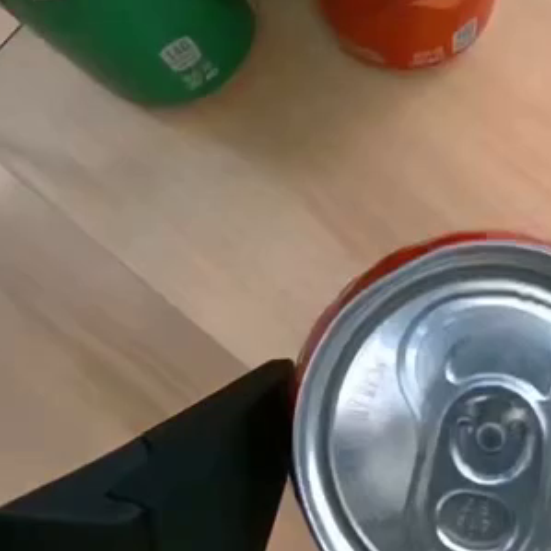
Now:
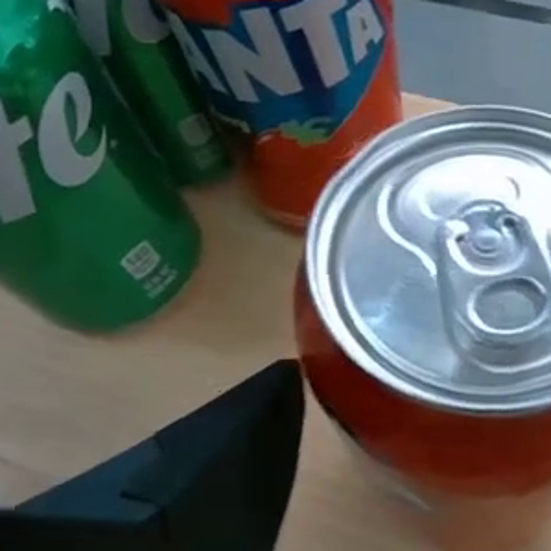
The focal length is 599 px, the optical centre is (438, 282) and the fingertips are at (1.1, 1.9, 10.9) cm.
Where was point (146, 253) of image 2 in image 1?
[187, 48]
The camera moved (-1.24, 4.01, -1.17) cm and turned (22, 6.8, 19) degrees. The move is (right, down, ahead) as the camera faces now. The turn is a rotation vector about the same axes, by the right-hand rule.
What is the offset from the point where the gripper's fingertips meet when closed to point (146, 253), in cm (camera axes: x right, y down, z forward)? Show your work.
Same point in image 1: (187, 48)
Lens distortion: small
Corrected for the turn = (187, 48) rotated by (-22, -6.8, -19) degrees = (86, 384)
Shift in y = 384 − 253 = 131 px
Pixels from centre = 384 − 282 = 102 px
Depth = (focal length × move down − pixels from centre × move ahead) / shift = (599 × 4.01 − 102 × (-1.17)) / 131 = (2401.99 − (-119.34)) / 131 = 2521.33 / 131 = 19.2 cm
Right of the camera = (x − centre x) × depth / focal length = (146 − 438) × 19.2 / 599 = -9.4 cm
Down from the camera = (y − centre y) × depth / focal length = (253 − 282) × 19.2 / 599 = -0.9 cm
From the fingertips = (right, down, depth) − fingertips = (-9.4, -0.9, 19.2) − (1.1, 1.9, 10.9) = (-10.5, -2.8, 8.3) cm
Would the fingertips close on that exact spot? no
